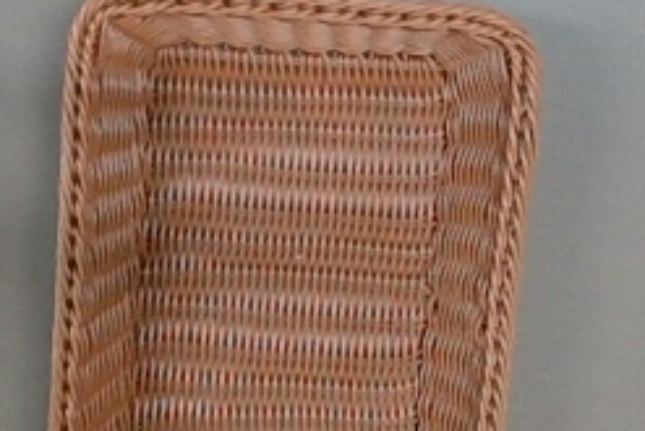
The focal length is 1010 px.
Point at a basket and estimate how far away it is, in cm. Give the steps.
Pixel: (296, 173)
Endpoints: (58, 287), (512, 316)
Apparent span = √((512 - 58)² + (316 - 287)²) = 455 px
Actual span ≈ 24.2 cm
Depth = focal length × actual span / apparent span = 1010 × 24.2 / 455 = 53.7 cm
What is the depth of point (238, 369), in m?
0.600
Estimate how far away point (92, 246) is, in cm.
54.5
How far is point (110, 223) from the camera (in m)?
0.558
